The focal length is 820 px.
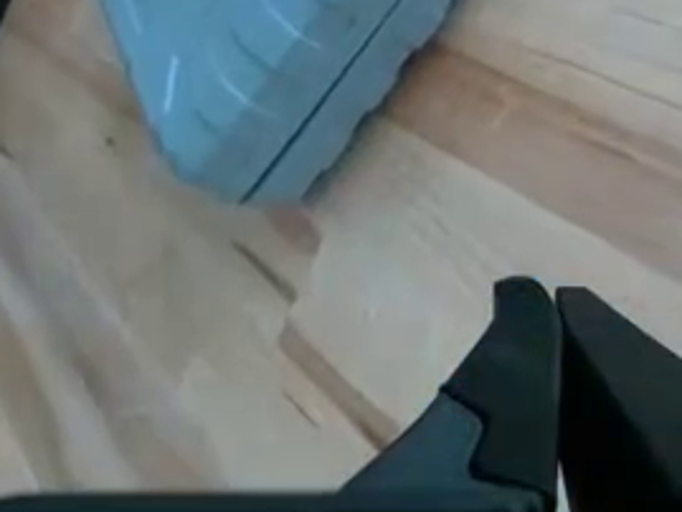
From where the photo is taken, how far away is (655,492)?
0.063 metres

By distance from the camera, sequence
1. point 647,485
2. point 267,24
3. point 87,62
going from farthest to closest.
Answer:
1. point 87,62
2. point 267,24
3. point 647,485

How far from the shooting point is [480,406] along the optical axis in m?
0.071

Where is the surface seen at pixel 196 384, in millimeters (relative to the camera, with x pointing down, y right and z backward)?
(47, -52, -328)

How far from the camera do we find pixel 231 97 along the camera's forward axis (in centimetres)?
25.6

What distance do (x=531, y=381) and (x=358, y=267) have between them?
7.68 inches

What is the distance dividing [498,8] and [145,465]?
220 millimetres

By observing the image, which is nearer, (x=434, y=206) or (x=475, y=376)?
(x=475, y=376)

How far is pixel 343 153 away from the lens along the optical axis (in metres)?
0.286

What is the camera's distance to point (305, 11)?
0.783 ft

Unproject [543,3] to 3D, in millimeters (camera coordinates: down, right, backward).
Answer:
(-73, 59, -230)

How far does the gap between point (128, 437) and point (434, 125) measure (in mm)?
188

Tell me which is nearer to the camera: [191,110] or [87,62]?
[191,110]

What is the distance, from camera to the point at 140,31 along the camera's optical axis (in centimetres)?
30.4

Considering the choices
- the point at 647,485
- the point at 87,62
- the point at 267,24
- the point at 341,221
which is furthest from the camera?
the point at 87,62

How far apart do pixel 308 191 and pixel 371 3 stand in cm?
8.0

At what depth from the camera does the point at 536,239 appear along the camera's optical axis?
219 millimetres

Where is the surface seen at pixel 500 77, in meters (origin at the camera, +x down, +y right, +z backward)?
(-0.053, 0.047, -0.238)

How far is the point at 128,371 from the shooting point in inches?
14.41

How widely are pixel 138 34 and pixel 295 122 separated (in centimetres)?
8.2

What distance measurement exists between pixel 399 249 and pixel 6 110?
36.2cm

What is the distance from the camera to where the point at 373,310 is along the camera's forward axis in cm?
26.2
